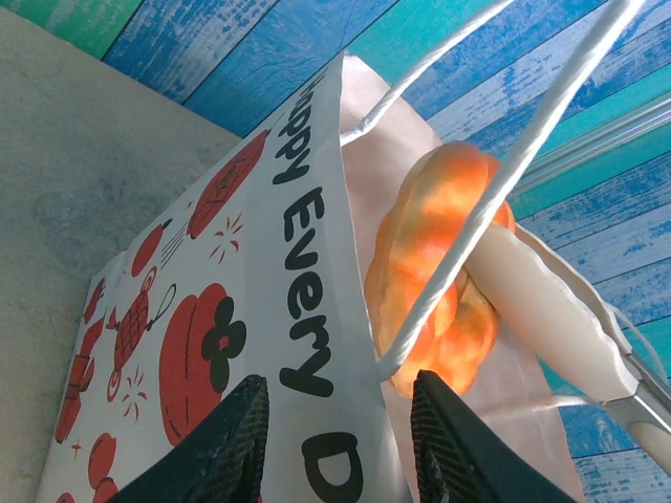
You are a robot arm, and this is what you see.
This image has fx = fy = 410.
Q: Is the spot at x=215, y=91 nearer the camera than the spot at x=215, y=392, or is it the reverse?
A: spot at x=215, y=392
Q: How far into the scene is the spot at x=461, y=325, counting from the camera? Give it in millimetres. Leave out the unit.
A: 161
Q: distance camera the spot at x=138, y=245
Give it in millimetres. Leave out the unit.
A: 246
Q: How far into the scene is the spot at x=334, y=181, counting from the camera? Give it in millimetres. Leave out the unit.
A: 122
